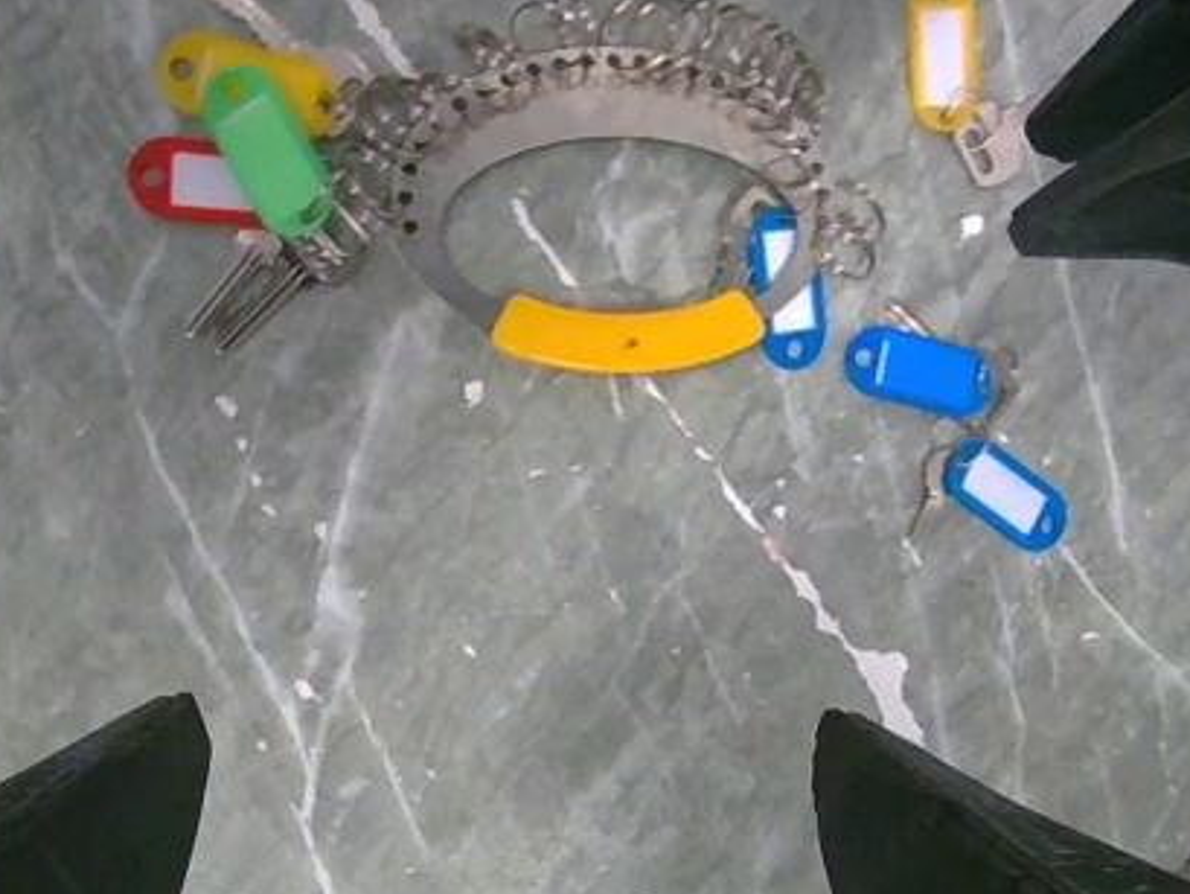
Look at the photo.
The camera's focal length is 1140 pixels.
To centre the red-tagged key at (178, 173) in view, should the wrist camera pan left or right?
left
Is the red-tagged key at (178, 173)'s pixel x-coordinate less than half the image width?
yes
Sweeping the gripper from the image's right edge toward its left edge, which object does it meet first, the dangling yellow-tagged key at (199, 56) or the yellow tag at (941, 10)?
the yellow tag
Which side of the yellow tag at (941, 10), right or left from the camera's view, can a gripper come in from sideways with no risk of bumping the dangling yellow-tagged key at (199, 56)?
right
